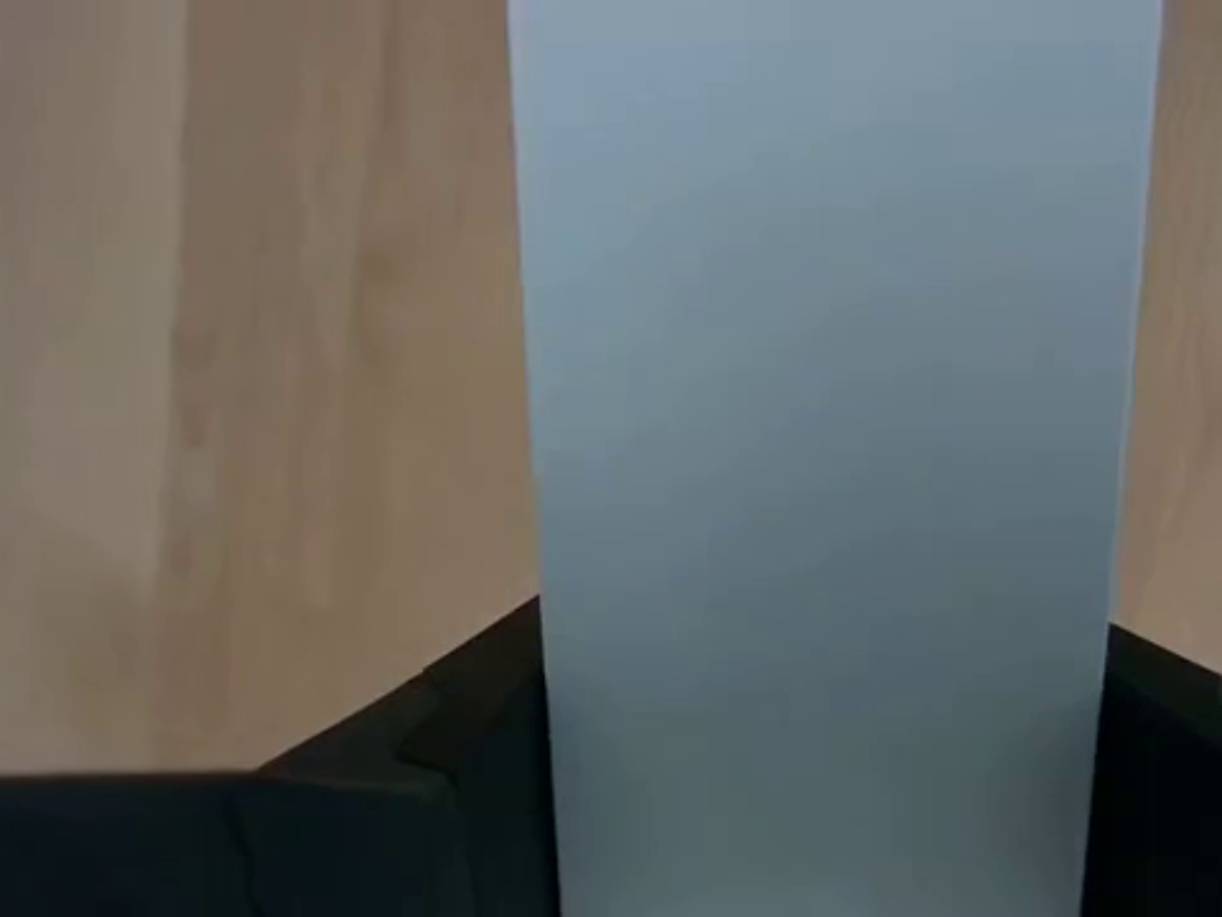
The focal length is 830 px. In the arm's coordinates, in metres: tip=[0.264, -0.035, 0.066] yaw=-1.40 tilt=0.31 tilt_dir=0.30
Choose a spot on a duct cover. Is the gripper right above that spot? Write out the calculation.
Duct cover: pixel (836, 434)
Where the gripper would land: (794, 603)
Error right in the image ≈ 0.001 m
Error up in the image ≈ 0.023 m
Image right, in the arm's axes = (cos(yaw), sin(yaw)) = (cos(-1.40), sin(-1.40)) = (0.170, -0.985)
Image up, in the arm's axes = (-sin(yaw), cos(yaw)) = (0.985, 0.170)
Move = error right * image right + error up * image up = 0.001 * (0.170, -0.985) + 0.023 * (0.985, 0.170) = (0.023, 0.003) m
Goal = tip + move = (0.264, -0.035) + (0.023, 0.003) = (0.287, -0.032) m
Length of the move = sqrt(0.023^2 + 0.003^2) = 0.023 m
Lined up (within 0.02 m)? 0.023 >= 0.02, so no
